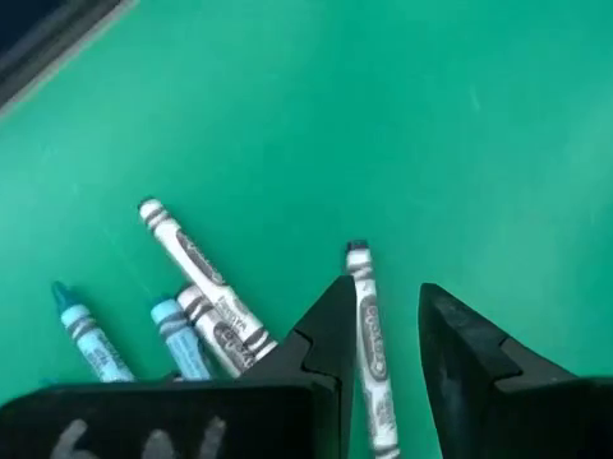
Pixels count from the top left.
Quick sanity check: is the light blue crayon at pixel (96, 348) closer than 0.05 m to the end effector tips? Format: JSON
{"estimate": false}
